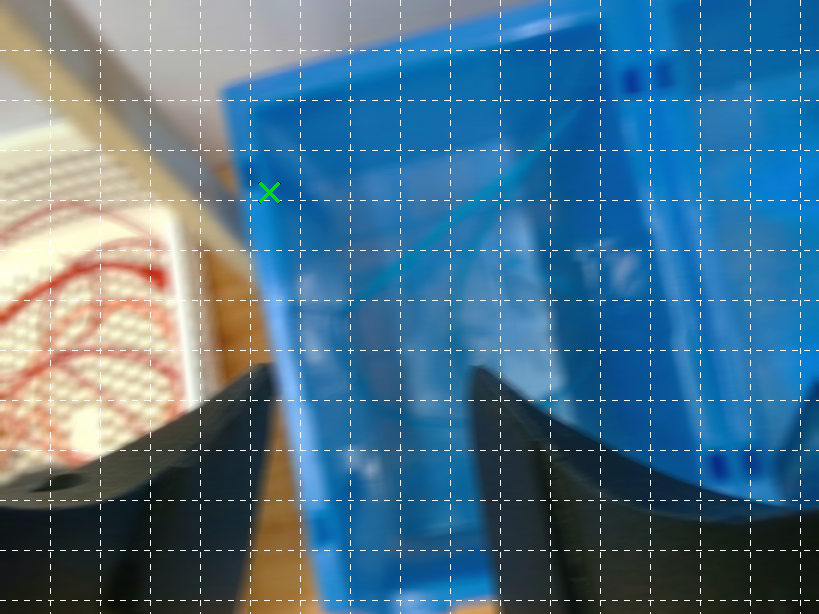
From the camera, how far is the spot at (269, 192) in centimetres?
20.9
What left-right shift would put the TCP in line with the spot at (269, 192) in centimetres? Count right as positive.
-3.9
